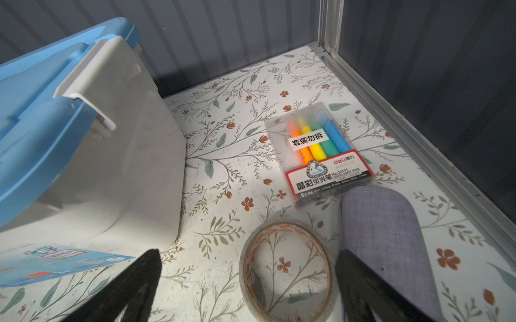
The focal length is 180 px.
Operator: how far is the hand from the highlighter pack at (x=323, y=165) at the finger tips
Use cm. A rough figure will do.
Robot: 16 cm
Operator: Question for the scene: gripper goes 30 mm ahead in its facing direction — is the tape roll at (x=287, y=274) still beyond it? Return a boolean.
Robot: True
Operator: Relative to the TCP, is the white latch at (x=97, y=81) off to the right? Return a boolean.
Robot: False
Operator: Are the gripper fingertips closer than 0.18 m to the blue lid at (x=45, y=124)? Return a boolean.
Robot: True
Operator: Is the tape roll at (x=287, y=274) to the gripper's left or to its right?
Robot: Right
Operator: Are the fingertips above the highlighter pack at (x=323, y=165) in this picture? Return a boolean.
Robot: False
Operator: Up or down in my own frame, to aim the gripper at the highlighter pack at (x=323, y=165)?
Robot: Down
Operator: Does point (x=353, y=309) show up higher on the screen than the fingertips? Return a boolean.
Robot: False
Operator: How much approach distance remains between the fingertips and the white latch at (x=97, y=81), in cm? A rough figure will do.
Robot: 8 cm
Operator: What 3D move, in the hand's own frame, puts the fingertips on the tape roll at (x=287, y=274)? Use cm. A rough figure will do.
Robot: Right 4 cm, then down 10 cm, then forward 5 cm
